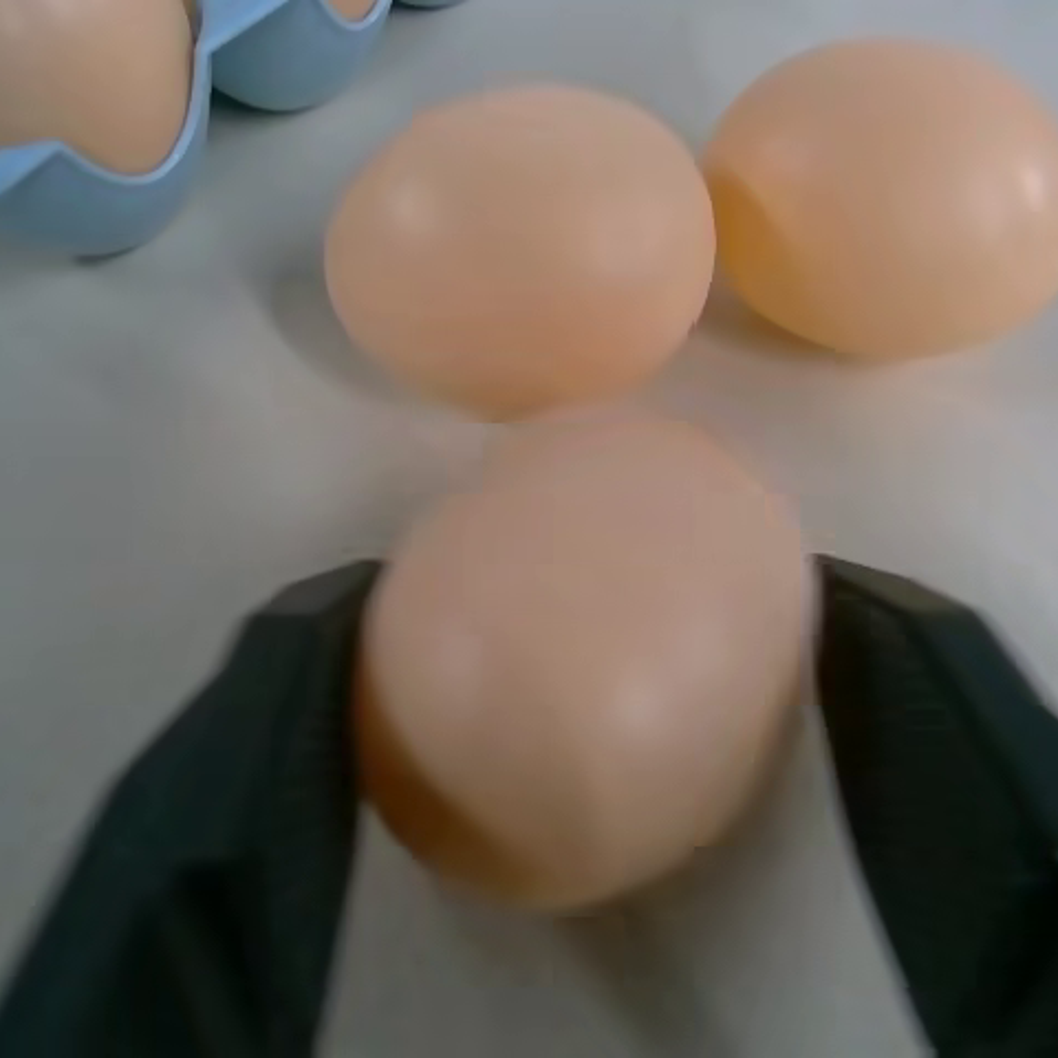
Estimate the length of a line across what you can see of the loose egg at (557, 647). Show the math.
Real size: about 3.9 cm
Edge pixels: (387, 565), (772, 751)
Apparent size = sqrt((772 - 387)^2 + (751 - 565)^2) = 428 px
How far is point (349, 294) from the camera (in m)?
0.11
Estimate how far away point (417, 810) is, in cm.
7.5
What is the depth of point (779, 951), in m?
0.08
